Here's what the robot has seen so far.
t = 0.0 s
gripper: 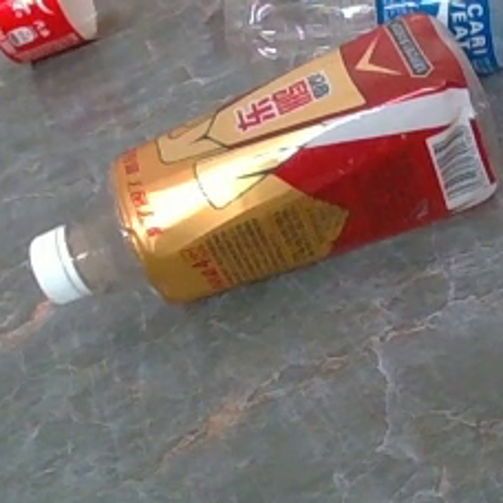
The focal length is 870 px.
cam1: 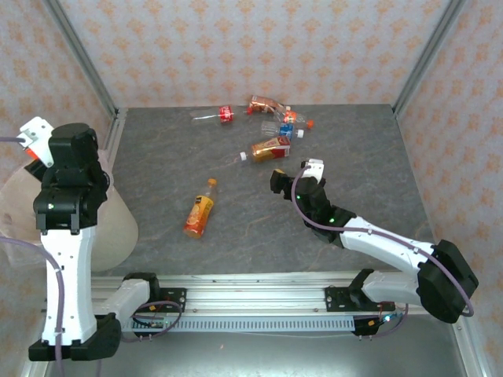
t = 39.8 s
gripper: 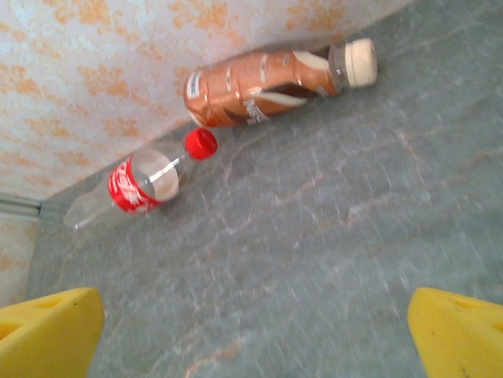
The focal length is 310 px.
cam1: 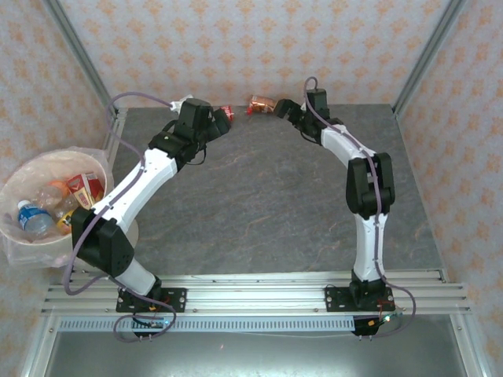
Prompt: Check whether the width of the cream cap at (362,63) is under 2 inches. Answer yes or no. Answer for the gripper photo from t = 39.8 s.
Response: yes

